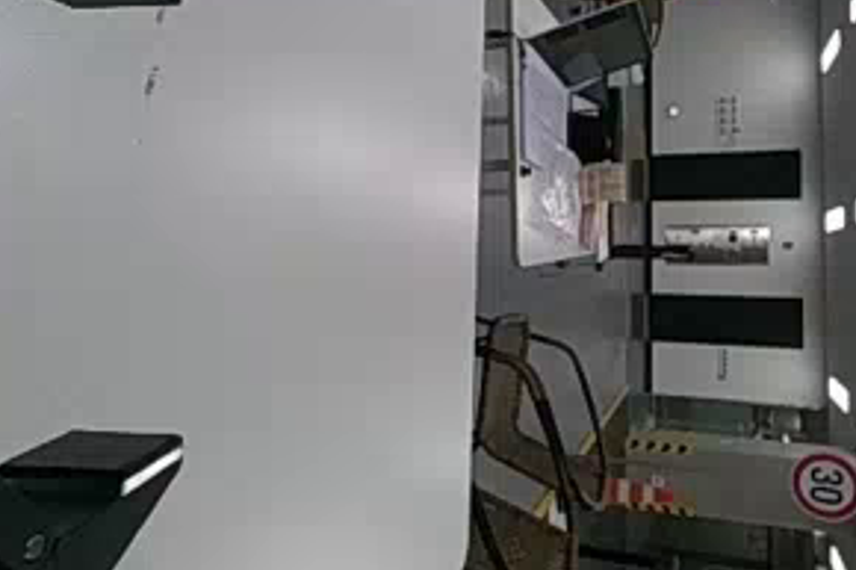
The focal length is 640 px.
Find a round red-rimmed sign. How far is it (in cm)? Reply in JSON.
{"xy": [827, 485], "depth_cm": 422.5}
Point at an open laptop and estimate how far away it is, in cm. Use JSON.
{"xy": [603, 42], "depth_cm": 136.6}
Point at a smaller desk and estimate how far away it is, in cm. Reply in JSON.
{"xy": [526, 220], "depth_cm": 130.8}
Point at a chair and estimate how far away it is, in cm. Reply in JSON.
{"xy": [512, 420], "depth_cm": 209.6}
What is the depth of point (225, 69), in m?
0.36
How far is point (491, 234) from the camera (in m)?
3.55
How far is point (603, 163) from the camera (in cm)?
175.4
